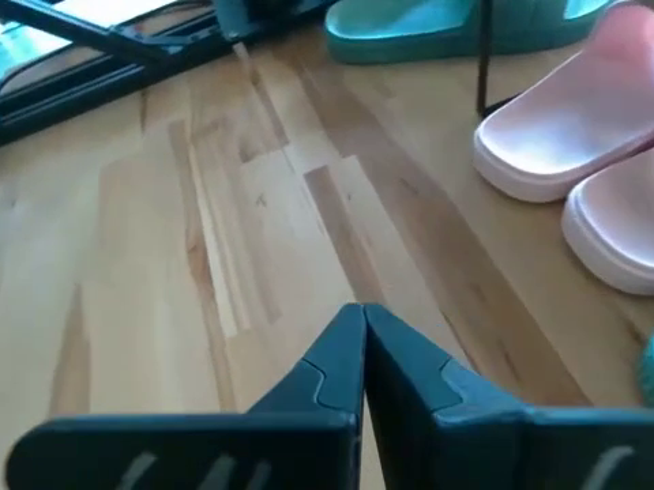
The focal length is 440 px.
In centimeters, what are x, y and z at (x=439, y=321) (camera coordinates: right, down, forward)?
(6.6, 4.5, 26.1)

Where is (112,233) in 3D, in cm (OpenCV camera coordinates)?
(-18.0, -1.0, 37.0)

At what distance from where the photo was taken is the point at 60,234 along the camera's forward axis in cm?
38.4

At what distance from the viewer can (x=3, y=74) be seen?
0.571 meters

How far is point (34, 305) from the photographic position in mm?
342

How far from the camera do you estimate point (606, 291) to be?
248mm

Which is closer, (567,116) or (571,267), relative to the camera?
(571,267)

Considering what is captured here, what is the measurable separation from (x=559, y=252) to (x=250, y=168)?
9.58 inches

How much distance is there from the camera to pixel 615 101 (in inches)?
11.65

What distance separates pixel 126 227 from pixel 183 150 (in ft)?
0.305

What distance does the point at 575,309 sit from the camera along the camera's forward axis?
0.247 meters

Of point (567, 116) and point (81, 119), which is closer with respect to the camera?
point (567, 116)

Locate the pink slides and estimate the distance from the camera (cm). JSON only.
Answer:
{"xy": [616, 150], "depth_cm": 27.5}

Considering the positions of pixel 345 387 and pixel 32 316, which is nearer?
pixel 345 387

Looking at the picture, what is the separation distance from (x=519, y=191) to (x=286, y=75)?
10.46 inches

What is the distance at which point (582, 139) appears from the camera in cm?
28.4

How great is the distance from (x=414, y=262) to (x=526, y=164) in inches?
3.66

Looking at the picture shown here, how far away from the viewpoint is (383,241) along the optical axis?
0.303m
